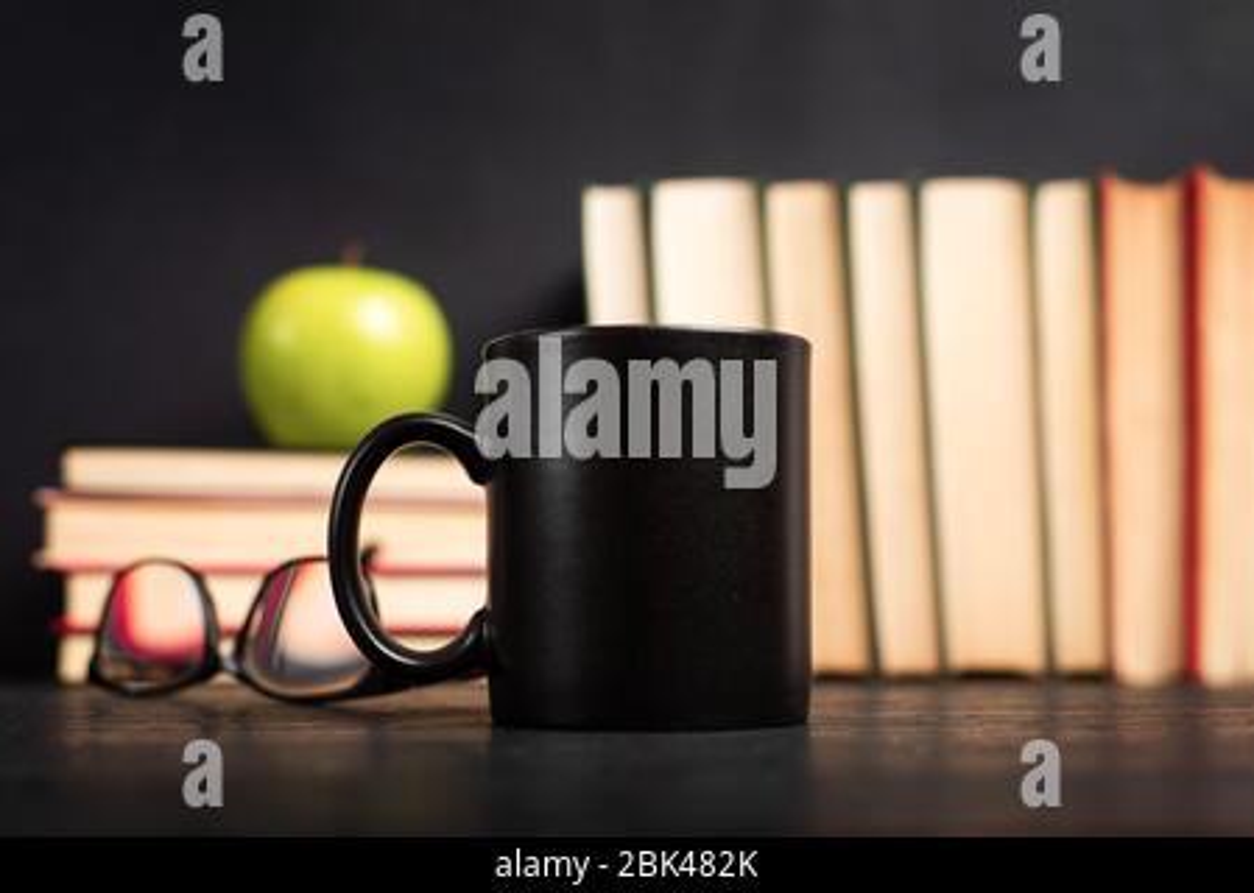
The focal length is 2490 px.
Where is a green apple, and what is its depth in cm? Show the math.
Location: (342, 355)
Edges: (244, 383), (445, 325)
Size in the image = √((445 - 244)² + (383 - 325)²) = 209 px
Actual size ≈ 8.2 cm
Distance = focal length × actual size / size in the image = 2490 × 8.2 / 209 = 97.7 cm
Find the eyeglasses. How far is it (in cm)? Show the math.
Location: (261, 654)
Edges: (99, 626), (395, 685)
Size in the image = √((395 - 99)² + (685 - 626)²) = 302 px
Actual size ≈ 9.8 cm
Distance = focal length × actual size / size in the image = 2490 × 9.8 / 302 = 80.8 cm
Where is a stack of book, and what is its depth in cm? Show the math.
Location: (261, 531)
Edges: (48, 526), (484, 537)
Size in the image = √((484 - 48)² + (537 - 526)²) = 436 px
Actual size ≈ 16.1 cm
Distance = focal length × actual size / size in the image = 2490 × 16.1 / 436 = 91.9 cm
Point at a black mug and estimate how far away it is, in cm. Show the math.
Location: (621, 528)
Edges: (347, 623), (805, 467)
Size in the image = √((805 - 347)² + (623 - 467)²) = 484 px
Actual size ≈ 13.2 cm
Distance = focal length × actual size / size in the image = 2490 × 13.2 / 484 = 67.9 cm
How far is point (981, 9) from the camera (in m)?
1.07
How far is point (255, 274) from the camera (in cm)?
106.4
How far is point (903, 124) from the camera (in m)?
1.07
